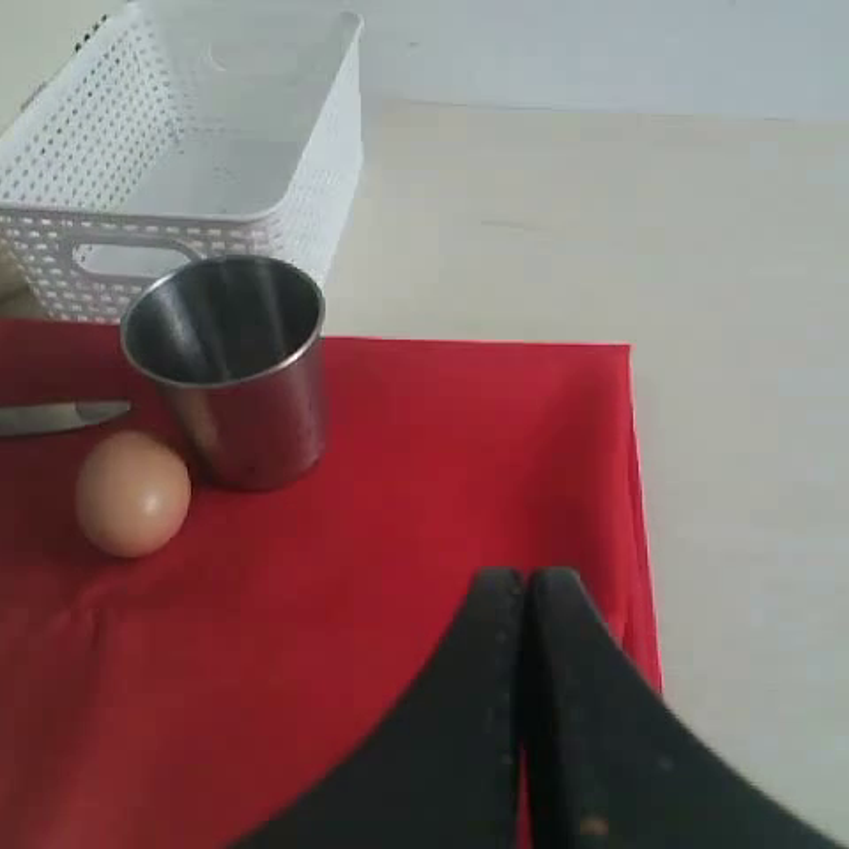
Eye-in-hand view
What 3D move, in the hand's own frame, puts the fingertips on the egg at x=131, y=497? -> Go 147 mm to the left, 85 mm down and 203 mm forward.
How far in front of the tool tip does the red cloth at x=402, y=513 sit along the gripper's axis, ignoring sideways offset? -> About 231 mm along the axis.
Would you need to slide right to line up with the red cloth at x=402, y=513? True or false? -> false
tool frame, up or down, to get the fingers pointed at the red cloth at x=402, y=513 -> It's down.
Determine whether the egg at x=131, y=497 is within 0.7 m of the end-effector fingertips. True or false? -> true
